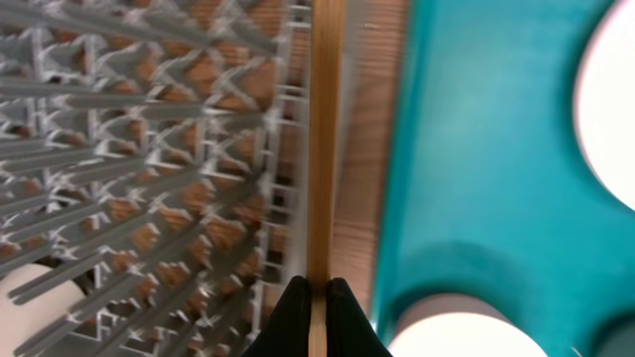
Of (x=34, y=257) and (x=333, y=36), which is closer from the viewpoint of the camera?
(x=333, y=36)

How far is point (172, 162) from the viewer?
278 mm

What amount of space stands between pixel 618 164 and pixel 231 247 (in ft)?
0.99

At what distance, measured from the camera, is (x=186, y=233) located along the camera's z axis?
0.950 feet

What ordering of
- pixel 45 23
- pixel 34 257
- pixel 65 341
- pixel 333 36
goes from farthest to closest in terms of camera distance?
pixel 65 341, pixel 34 257, pixel 45 23, pixel 333 36

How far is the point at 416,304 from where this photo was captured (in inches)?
10.59

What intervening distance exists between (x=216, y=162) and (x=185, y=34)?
99mm

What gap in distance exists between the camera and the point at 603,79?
0.681 ft

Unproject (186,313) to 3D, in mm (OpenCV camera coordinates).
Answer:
(-129, 131, 312)

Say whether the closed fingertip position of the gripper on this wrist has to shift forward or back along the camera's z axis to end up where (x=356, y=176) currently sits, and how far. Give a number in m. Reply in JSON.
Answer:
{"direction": "forward", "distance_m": 0.172}

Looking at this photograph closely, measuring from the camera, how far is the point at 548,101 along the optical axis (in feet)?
0.75

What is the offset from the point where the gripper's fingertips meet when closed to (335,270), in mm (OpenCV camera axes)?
(16, 48, 196)

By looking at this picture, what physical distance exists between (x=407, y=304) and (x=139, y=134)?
27.7cm

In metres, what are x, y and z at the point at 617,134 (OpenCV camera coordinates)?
(0.203, -0.031, 0.217)

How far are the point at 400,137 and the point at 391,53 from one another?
6.4 cm

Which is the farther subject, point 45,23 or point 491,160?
point 45,23

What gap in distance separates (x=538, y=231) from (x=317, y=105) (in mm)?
248

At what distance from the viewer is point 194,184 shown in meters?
0.28

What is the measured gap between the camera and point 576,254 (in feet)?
0.81

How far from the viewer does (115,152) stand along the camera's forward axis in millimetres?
285

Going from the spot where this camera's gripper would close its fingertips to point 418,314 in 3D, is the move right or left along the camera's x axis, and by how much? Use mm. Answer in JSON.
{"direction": "right", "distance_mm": 77}

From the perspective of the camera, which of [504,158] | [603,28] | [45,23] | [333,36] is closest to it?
[333,36]

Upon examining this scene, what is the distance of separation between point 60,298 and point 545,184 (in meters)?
0.42

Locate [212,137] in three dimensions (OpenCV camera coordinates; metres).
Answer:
(-0.087, -0.035, 0.266)

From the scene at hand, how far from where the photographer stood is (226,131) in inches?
10.34

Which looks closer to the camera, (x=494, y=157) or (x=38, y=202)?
(x=494, y=157)

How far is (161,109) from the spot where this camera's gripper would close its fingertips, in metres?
0.17
